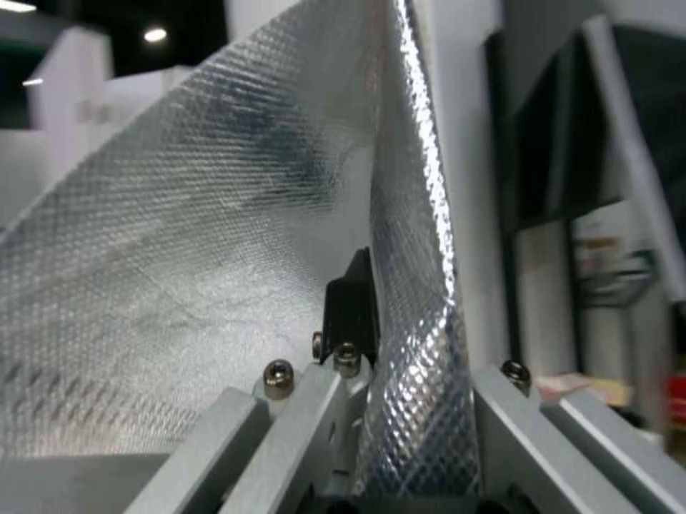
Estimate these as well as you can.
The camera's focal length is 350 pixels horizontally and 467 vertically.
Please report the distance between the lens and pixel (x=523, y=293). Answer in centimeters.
Looks like 114.6 cm.
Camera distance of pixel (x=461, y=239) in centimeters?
Its depth is about 98.6 cm.
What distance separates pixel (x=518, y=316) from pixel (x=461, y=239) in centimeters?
28.0 cm or so.
